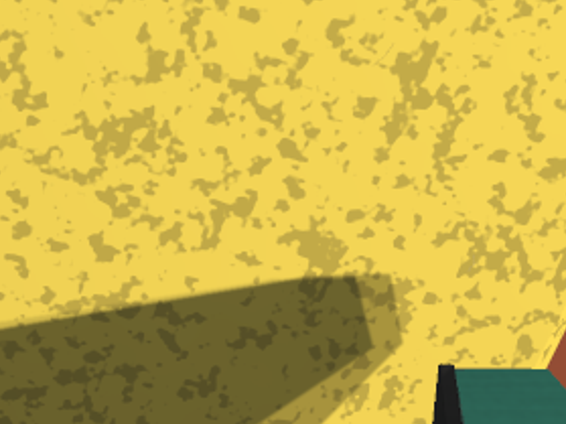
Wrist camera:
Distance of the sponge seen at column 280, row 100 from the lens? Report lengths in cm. 13.4 centimetres
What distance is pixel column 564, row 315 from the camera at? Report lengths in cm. 14.6 centimetres
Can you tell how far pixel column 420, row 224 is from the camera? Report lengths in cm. 14.0 centimetres
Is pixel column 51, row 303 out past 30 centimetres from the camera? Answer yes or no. no
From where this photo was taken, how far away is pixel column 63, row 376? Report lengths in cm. 14.4 centimetres
